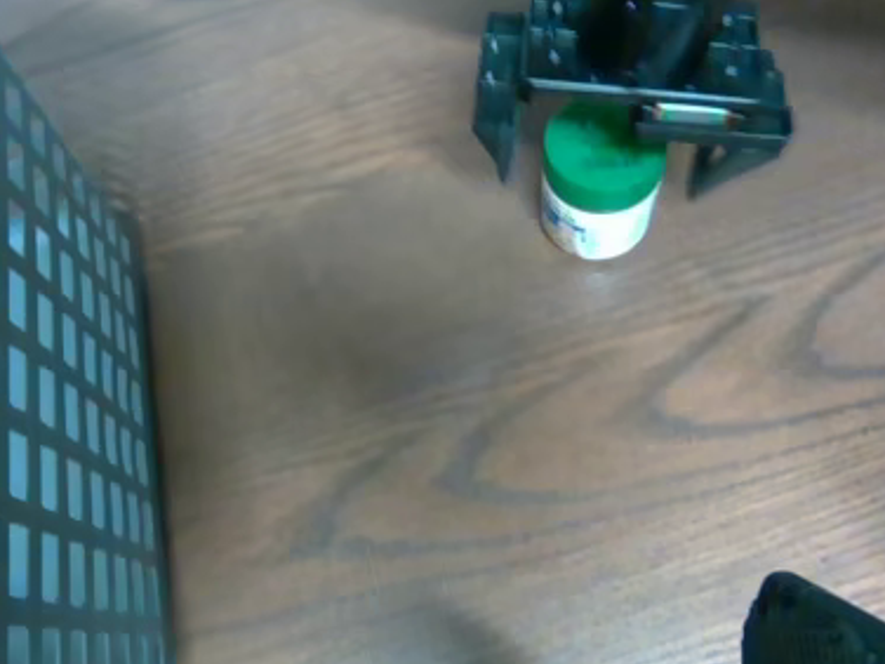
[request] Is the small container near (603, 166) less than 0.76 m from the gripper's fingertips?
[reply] Yep
